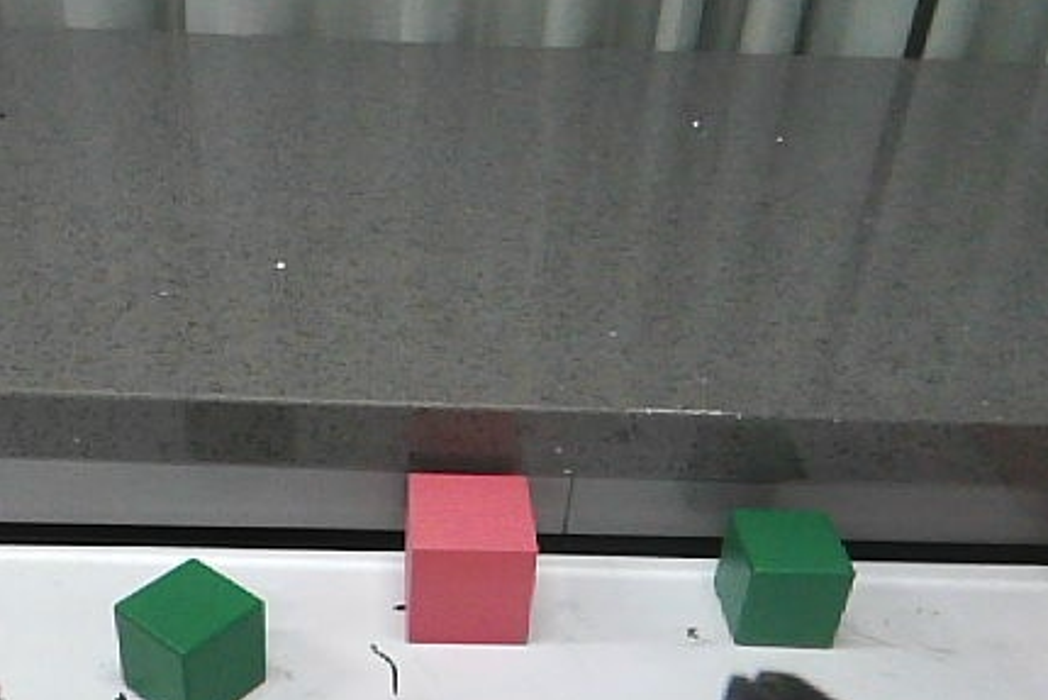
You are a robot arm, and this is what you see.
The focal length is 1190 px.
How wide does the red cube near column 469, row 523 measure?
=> I'd put it at 5.8 cm.
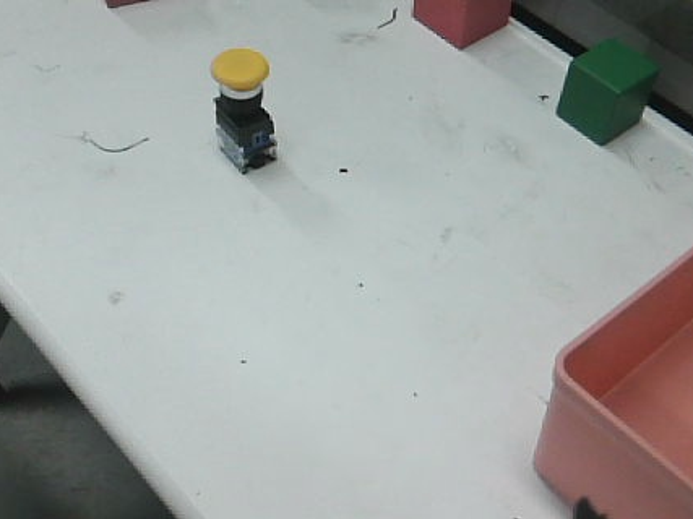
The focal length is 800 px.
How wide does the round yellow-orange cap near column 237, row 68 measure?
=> I'd put it at 3.6 cm.
